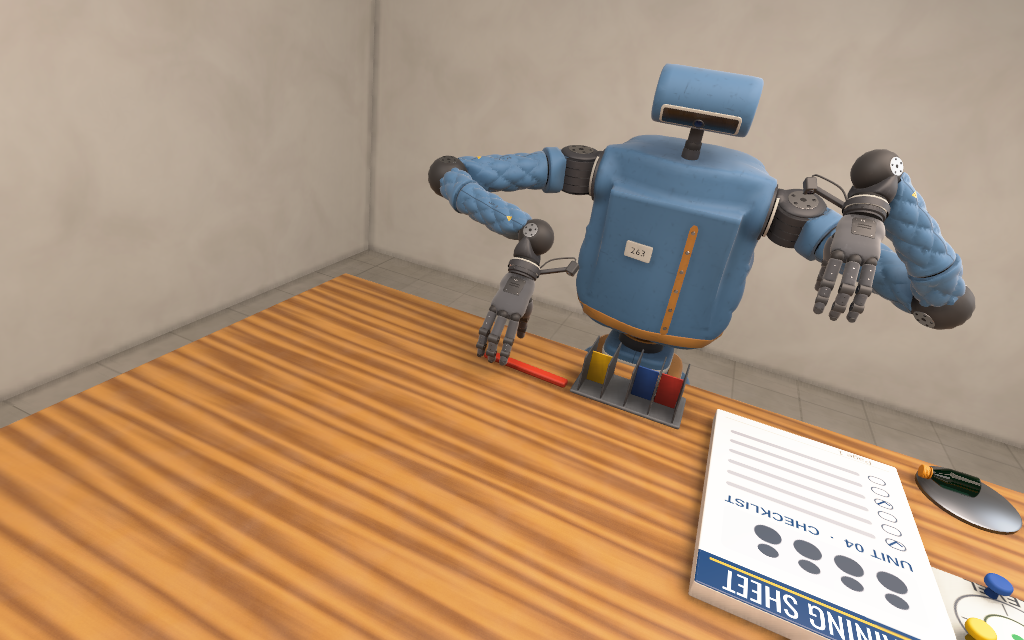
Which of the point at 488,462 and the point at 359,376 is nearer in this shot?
the point at 488,462

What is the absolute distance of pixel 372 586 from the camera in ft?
2.05

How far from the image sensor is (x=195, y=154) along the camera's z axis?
2203 millimetres

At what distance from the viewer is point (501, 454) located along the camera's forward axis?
0.86 m

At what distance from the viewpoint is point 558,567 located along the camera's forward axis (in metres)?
0.69

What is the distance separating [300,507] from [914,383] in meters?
2.85

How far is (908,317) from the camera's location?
8.106 feet

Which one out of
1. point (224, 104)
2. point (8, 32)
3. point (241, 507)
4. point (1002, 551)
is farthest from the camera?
point (224, 104)

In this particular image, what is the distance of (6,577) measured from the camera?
1.884 feet

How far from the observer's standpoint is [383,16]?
291.1cm

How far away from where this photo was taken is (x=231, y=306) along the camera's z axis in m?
2.60

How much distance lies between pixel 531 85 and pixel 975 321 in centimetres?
228.7

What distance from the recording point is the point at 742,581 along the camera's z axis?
672mm

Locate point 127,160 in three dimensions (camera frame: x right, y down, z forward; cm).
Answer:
(-138.4, -57.4, 196.4)

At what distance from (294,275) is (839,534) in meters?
2.78

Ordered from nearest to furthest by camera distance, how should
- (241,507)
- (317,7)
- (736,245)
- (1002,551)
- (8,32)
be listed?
(241,507)
(1002,551)
(736,245)
(8,32)
(317,7)

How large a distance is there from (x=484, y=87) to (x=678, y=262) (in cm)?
197.8

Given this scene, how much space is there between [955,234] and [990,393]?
766 millimetres

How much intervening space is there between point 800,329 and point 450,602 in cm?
254.3

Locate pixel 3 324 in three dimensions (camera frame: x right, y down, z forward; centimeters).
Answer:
(-163.8, 1.4, 175.8)

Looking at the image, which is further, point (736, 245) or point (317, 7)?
point (317, 7)

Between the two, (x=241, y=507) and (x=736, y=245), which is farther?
(x=736, y=245)

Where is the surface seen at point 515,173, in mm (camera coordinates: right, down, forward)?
(8, -338, 1257)
